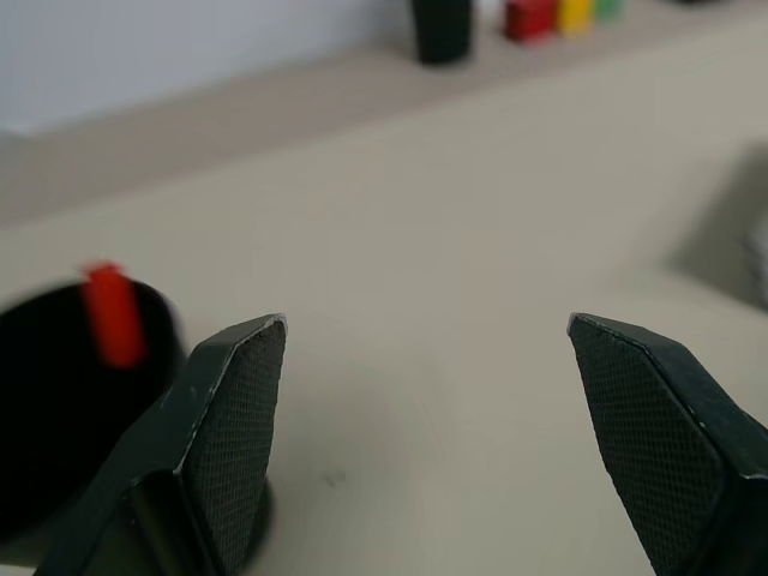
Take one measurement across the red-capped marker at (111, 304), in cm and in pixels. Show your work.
True size ≈ 3.2 cm
Edge pixels: (103, 262), (124, 367)
Size in pixels = √((124 - 103)² + (367 - 262)²) = 107 px
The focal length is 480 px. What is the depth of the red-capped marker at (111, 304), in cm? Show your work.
Depth = focal length × true size / size in pixels = 480 × 3.2 / 107 = 14.4 cm
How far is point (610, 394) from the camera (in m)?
0.086
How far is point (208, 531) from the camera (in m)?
0.062
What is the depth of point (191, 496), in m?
0.059
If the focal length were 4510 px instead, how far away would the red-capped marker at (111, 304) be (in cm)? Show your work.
Depth = focal length × true size / size in pixels = 4510 × 3.2 / 107 = 134.9 cm
